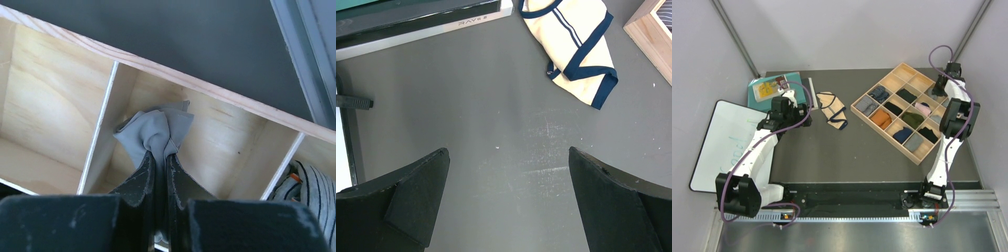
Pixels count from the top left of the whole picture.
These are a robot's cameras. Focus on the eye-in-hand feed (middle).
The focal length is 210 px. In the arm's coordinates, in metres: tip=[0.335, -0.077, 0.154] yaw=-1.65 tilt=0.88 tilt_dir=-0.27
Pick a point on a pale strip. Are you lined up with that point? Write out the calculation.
Pale strip: pixel (443, 30)
Spot straight below the gripper: (487, 139)
Gap right in the picture ≈ -0.056 m
Gap up in the picture ≈ 0.141 m
Picture right, in the arm's axes = (cos(yaw), sin(yaw)) = (cos(-1.65), sin(-1.65)) = (-0.079, -0.997)
Picture up, in the arm's axes = (-sin(yaw), cos(yaw)) = (0.997, -0.079)
Move = gap right × picture right + gap up × picture up = -0.056 × (-0.079, -0.997) + 0.141 × (0.997, -0.079) = (0.145, 0.045) m
Goal = tip + move = (0.335, -0.077) + (0.145, 0.045) = (0.480, -0.032) m
Distance to move = √(0.145² + 0.045²) = 0.152 m
Lined up (within 0.02 m)? 0.152 ≥ 0.02, so no
